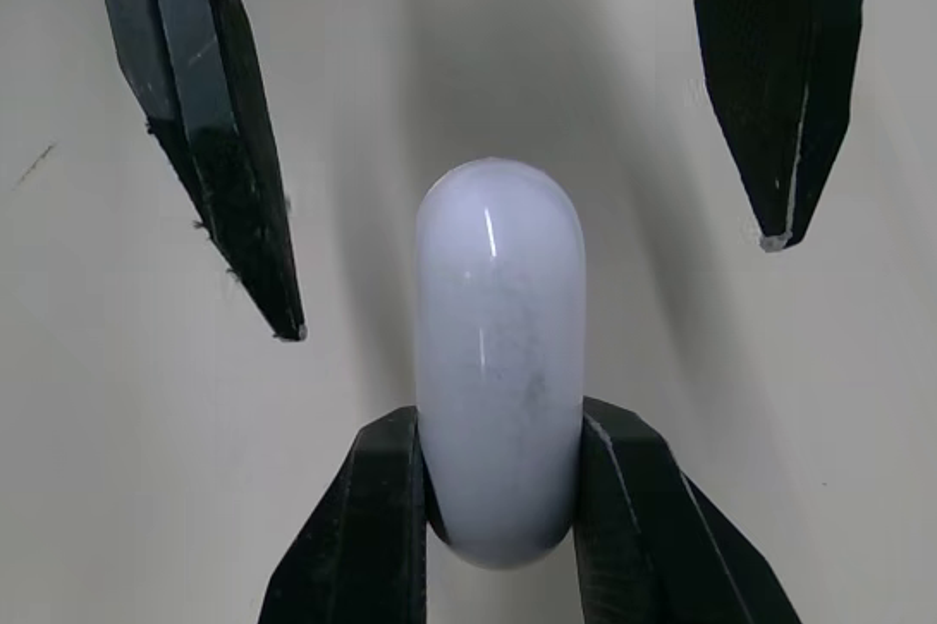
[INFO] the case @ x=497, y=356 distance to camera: 7.5 centimetres
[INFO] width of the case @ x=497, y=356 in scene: 2.0 centimetres
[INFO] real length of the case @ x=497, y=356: 4.9 centimetres
